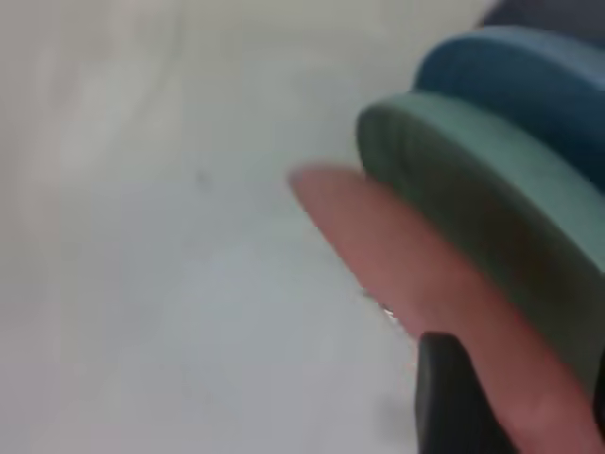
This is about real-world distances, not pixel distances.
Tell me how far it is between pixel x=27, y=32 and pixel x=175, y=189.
16.6 centimetres
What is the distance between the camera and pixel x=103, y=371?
38.7 centimetres
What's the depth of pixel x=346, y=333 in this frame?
36.5 centimetres
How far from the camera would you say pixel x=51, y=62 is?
42.0 centimetres
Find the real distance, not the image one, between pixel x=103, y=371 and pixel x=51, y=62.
22.4 centimetres
